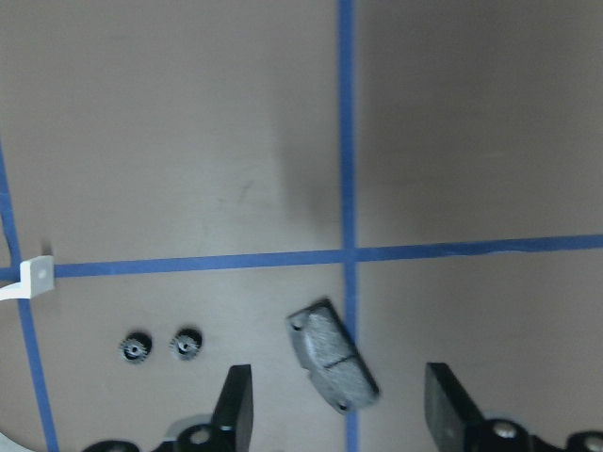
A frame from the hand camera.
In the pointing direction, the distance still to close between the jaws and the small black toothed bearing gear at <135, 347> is 15.8 cm.
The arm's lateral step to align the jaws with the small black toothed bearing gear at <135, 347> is 13.9 cm to the left.
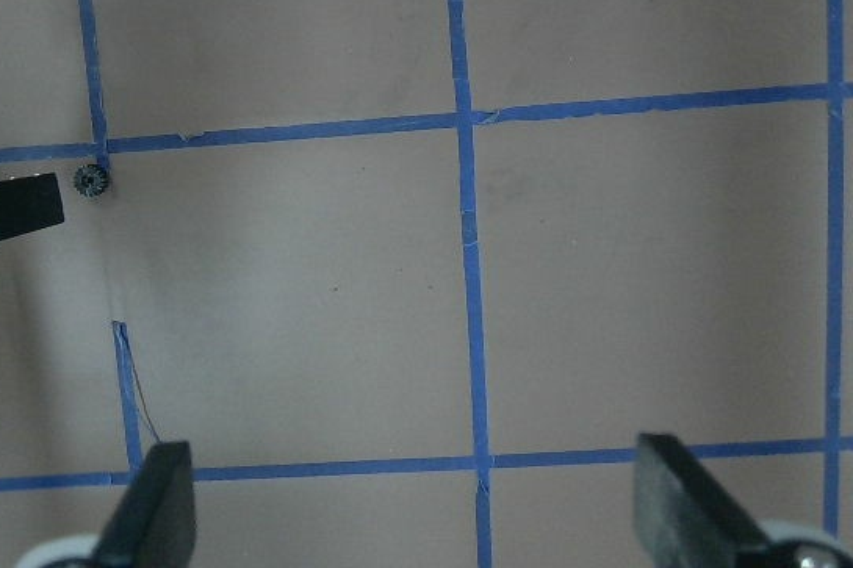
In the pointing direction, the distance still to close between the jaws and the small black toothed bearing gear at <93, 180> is 34.0 cm.
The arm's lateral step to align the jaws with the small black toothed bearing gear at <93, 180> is 19.2 cm to the left.
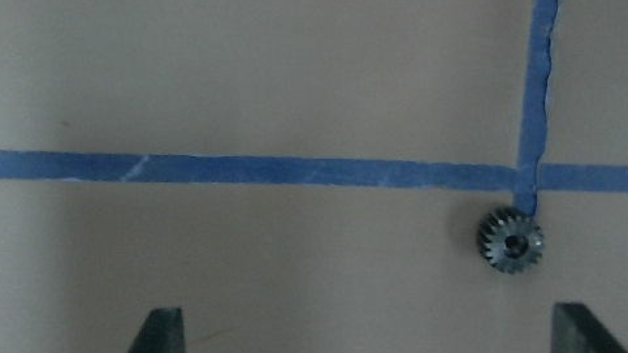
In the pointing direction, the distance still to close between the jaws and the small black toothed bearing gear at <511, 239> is 5.9 cm.
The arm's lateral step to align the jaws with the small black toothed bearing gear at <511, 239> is 5.8 cm to the right.
